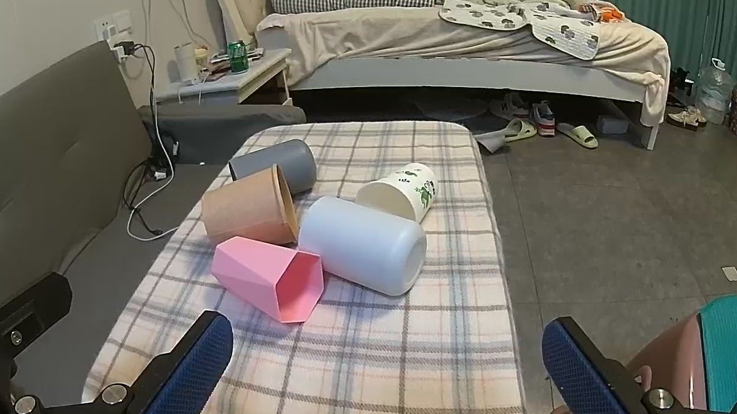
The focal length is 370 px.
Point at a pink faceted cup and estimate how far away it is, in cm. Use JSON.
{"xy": [266, 277], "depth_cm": 28.5}
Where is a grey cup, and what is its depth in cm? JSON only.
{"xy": [274, 165], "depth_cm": 37.7}
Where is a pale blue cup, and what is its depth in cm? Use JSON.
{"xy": [364, 245], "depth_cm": 31.3}
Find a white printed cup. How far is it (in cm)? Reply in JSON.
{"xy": [398, 191], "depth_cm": 36.2}
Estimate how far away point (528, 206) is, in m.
1.272
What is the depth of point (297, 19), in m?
1.511
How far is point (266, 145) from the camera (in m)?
0.616
